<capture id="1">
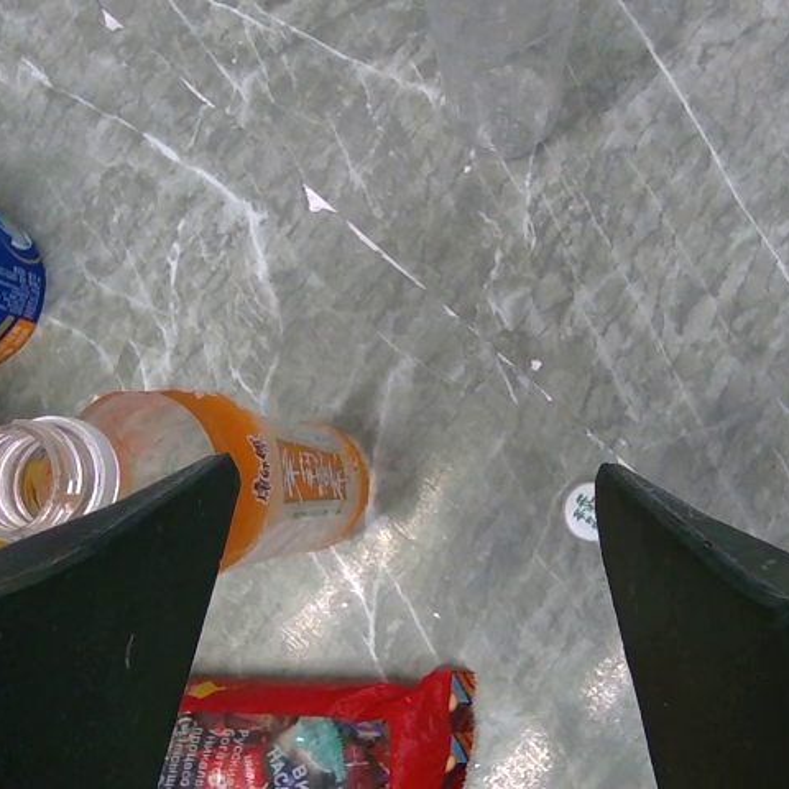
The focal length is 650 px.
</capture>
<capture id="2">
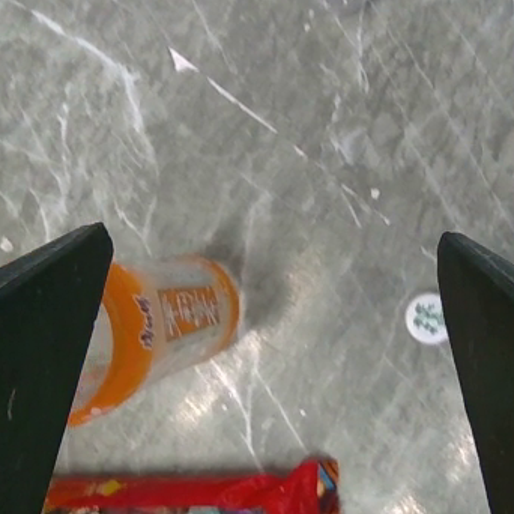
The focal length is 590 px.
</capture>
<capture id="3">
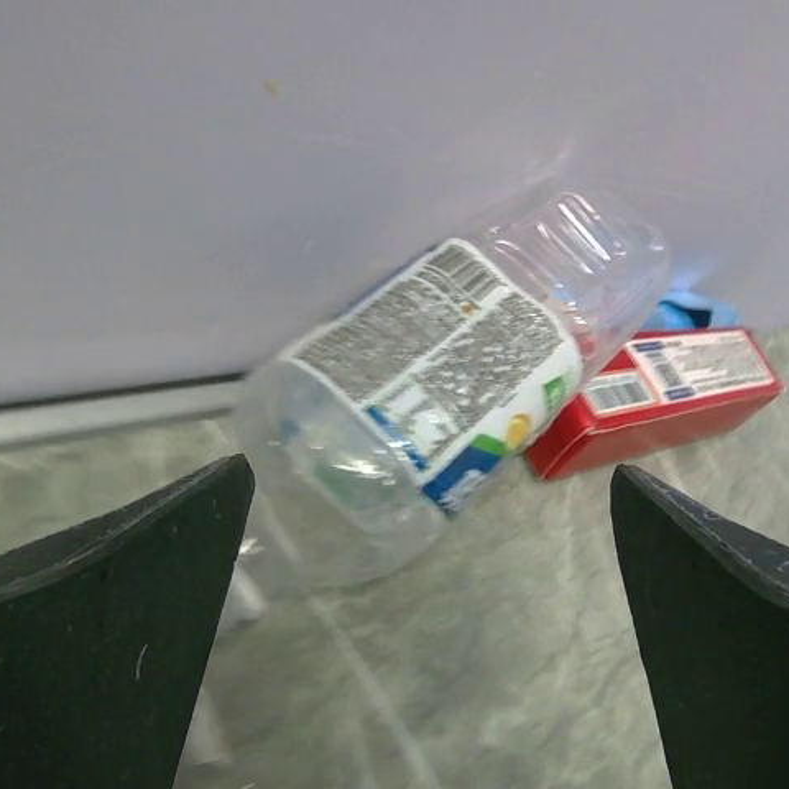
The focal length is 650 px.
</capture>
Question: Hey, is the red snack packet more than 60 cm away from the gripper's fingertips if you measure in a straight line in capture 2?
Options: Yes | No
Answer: No

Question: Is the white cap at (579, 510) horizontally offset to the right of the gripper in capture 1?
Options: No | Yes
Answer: Yes

